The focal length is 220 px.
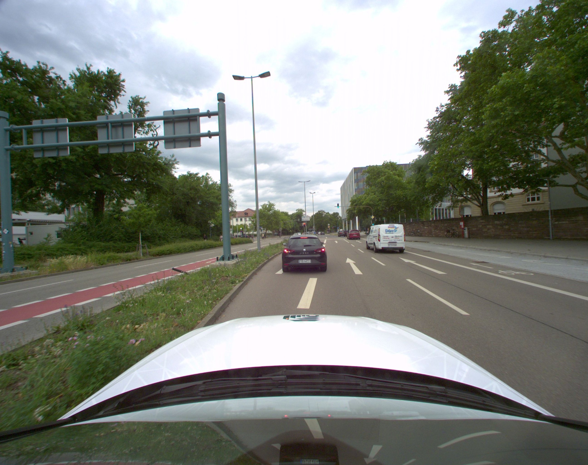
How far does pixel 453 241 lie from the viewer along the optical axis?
19.8m

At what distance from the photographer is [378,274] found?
7859mm

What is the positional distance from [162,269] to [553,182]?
103ft

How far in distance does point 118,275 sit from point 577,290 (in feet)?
51.8

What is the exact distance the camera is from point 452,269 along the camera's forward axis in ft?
28.3

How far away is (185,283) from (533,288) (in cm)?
930

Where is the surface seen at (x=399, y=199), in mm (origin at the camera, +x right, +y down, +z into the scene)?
(23823, -7432, 51707)

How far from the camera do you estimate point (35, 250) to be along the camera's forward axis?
16.1 metres

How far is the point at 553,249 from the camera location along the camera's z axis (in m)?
11.5

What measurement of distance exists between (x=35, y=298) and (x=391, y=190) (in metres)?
46.1

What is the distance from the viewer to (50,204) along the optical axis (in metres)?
63.3

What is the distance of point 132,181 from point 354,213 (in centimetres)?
3823

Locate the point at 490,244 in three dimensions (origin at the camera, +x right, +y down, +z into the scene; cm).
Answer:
(1360, 93, 1560)

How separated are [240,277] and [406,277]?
5.34 meters

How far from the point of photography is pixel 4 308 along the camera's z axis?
5.65 meters

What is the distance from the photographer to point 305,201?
156ft

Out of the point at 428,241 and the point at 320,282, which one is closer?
the point at 320,282

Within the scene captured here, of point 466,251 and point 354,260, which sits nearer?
point 354,260

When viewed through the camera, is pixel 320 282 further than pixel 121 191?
No

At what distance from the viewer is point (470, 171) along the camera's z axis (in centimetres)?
1771

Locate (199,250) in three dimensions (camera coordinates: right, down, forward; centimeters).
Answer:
(-1105, 212, 2453)

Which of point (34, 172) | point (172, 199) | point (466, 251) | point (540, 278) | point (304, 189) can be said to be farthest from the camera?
point (304, 189)

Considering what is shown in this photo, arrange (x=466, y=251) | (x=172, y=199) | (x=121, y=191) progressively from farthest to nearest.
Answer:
(x=172, y=199) > (x=121, y=191) > (x=466, y=251)
